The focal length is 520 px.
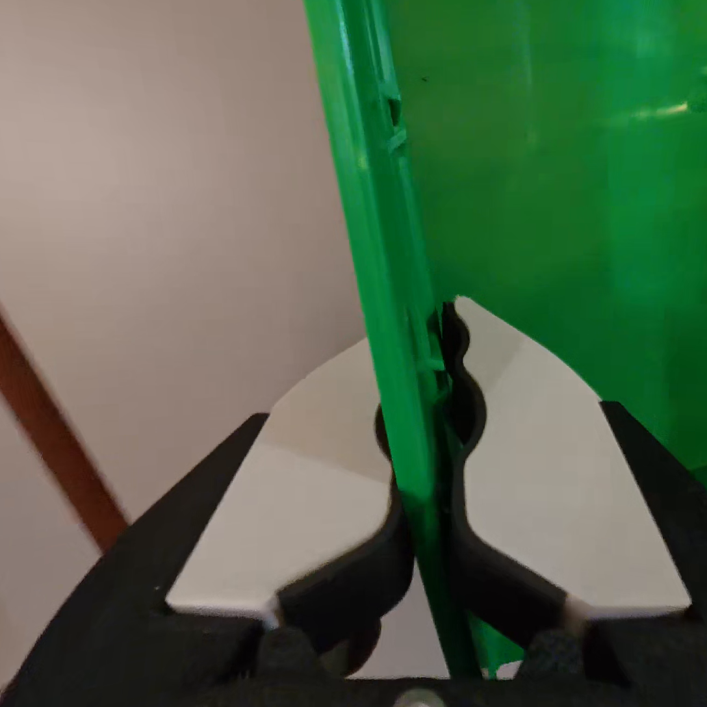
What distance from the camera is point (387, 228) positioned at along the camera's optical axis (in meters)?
0.08

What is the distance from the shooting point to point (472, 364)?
104 mm

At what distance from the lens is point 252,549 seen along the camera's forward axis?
0.07 metres

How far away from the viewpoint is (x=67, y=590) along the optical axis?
0.26 metres

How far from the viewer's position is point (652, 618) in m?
0.06

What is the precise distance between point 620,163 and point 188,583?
17.3 centimetres

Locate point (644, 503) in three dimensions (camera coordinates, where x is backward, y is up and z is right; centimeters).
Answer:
(-7.0, -2.2, 4.3)

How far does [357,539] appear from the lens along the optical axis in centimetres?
7.2

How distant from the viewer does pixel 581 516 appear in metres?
0.07

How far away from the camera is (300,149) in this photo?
182 millimetres

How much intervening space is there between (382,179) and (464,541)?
2.23 inches

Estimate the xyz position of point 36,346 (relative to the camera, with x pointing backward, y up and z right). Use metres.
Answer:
(-0.215, 0.003, -0.114)

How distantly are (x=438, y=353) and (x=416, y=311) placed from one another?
0.02 meters

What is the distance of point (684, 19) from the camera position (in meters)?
0.15

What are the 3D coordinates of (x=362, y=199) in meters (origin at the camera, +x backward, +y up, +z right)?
(-0.078, 0.023, 0.002)
